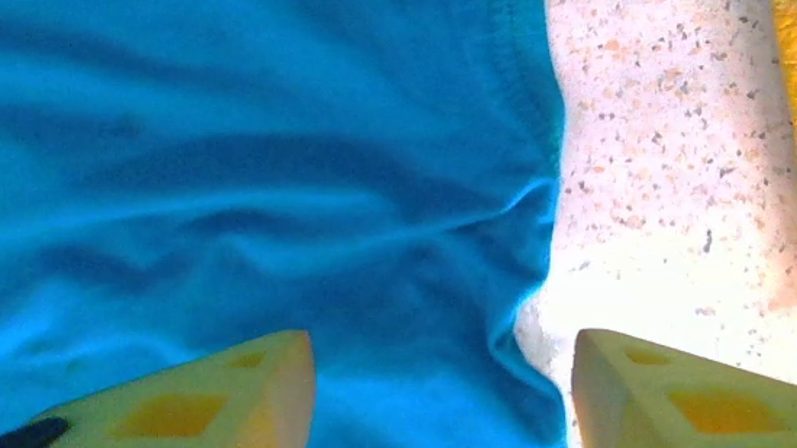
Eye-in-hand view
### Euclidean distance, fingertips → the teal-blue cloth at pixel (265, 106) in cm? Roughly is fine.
11

